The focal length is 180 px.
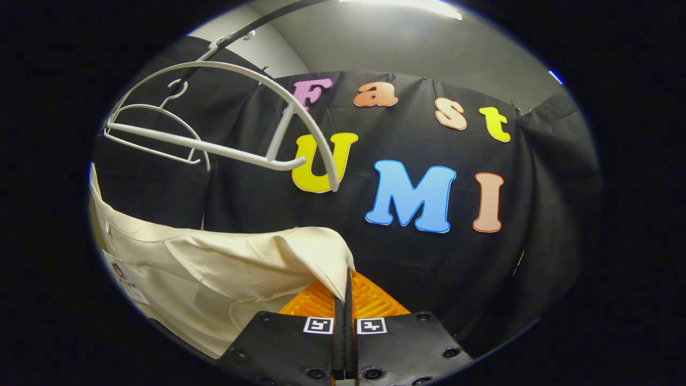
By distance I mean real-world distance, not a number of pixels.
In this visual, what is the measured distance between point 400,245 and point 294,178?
1.811 feet

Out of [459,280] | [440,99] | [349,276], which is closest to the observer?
[349,276]

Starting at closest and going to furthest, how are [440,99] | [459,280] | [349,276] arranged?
[349,276] < [459,280] < [440,99]

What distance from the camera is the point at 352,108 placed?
74.3 centimetres

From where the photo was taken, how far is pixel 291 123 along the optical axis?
80.1cm

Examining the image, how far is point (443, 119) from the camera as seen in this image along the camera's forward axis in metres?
0.65

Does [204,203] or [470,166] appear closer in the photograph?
[470,166]

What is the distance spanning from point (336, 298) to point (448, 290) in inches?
29.61

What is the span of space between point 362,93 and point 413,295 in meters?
1.12

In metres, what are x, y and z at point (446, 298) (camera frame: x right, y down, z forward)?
(0.461, 0.521, 0.535)

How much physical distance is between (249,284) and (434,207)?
656 millimetres

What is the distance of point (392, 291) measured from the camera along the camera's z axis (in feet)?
1.95

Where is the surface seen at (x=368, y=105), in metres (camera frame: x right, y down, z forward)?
(0.121, -0.513, 0.728)

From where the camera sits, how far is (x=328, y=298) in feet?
0.30

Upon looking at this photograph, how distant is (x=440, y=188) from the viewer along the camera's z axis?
24.02 inches

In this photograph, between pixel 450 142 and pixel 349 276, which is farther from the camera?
pixel 450 142

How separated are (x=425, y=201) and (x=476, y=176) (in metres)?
0.29

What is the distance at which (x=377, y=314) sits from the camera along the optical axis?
7.2 cm

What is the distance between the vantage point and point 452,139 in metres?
0.63

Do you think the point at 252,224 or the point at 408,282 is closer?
the point at 408,282

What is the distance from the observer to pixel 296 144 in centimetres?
77.2

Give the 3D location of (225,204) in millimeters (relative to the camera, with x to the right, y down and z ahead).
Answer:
(-655, 47, 778)

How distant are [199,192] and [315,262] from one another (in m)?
1.08
